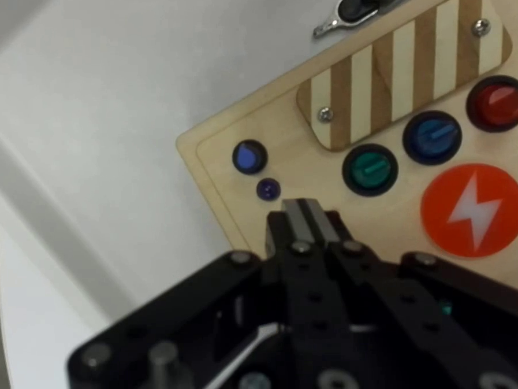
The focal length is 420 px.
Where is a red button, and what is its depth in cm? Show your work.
Pixel: (504, 103)
Edge pixels: (494, 85), (516, 121)
Apparent size = √((516 - 494)² + (121 - 85)²) = 42 px
Physical size ≈ 1.7 cm
Depth = focal length × physical size / apparent size = 420 × 1.7 / 42 = 17.0 cm
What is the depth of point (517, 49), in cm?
16.8
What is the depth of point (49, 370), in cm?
26.1
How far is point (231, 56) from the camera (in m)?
0.219
